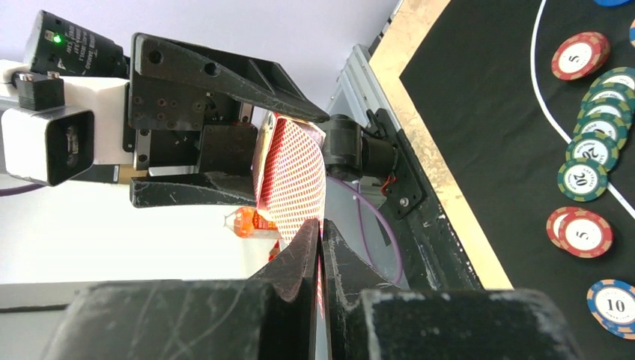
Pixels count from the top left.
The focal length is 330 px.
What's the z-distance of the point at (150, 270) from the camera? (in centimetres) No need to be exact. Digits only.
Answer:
237
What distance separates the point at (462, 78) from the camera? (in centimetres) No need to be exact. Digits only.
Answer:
43
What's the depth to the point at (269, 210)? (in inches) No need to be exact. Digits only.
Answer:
8
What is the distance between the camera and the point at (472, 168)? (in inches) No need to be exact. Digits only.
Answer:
16
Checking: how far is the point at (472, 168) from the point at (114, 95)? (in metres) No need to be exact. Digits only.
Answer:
0.38
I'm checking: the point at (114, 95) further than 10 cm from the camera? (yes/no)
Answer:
Yes
